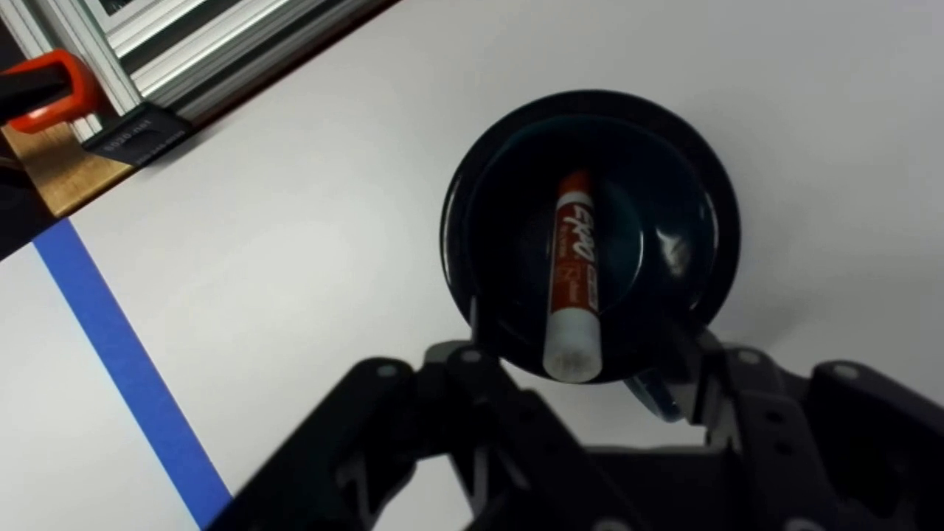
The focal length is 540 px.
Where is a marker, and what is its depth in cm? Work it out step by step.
Pixel: (574, 270)
Edges: (550, 276), (597, 276)
Span in pixels = 597 - 550 = 47 px
Actual span ≈ 1.7 cm
Depth = focal length × actual span / span in pixels = 540 × 1.7 / 47 = 19.5 cm
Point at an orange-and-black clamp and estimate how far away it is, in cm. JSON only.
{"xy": [59, 92], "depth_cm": 24.9}
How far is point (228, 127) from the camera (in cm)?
29.6
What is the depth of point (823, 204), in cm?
27.7
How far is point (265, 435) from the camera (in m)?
0.290
